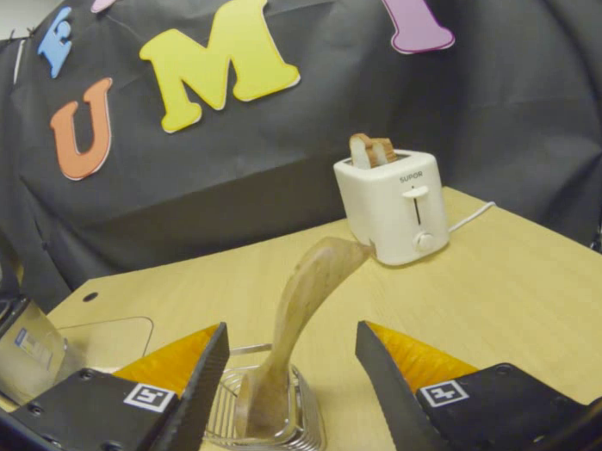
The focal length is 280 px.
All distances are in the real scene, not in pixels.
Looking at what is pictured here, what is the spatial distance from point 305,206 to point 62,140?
0.837m

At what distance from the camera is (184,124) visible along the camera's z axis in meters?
0.555

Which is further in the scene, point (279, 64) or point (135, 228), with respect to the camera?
point (135, 228)

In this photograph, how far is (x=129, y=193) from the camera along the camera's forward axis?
2.075 ft

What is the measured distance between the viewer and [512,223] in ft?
1.235

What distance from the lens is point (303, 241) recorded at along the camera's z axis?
602 millimetres

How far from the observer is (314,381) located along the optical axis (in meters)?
0.242

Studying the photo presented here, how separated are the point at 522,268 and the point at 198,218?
0.669m

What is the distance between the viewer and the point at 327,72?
46.5cm

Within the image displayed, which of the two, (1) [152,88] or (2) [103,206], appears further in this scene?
(2) [103,206]

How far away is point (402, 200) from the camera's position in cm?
35.9

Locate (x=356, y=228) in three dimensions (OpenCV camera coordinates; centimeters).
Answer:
(10.4, 0.7, 50.5)

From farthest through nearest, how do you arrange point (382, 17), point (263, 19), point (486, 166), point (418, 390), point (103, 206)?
point (103, 206) → point (486, 166) → point (263, 19) → point (382, 17) → point (418, 390)

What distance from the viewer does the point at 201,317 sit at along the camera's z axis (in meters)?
0.410

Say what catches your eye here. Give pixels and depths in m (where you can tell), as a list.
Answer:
- wire holder (268,415)
- table (512,310): 0.228 m
- toaster (393,207): 0.363 m

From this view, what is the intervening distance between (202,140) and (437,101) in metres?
0.525

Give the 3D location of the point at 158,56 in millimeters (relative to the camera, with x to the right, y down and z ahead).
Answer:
(-356, -472, 493)

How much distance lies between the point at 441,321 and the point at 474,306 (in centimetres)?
4.6
